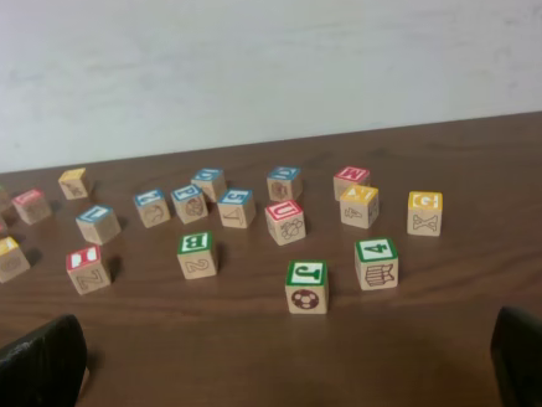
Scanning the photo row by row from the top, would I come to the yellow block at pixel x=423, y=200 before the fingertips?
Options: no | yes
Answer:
yes
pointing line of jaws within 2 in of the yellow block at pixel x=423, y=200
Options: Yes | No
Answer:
No
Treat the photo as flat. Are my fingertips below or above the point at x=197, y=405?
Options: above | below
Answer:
above
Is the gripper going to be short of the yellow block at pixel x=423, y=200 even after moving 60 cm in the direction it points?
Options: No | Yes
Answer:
No
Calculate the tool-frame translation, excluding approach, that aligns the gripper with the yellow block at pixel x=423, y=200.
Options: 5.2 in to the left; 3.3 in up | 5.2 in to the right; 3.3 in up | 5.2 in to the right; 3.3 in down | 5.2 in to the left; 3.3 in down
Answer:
5.2 in to the right; 3.3 in down
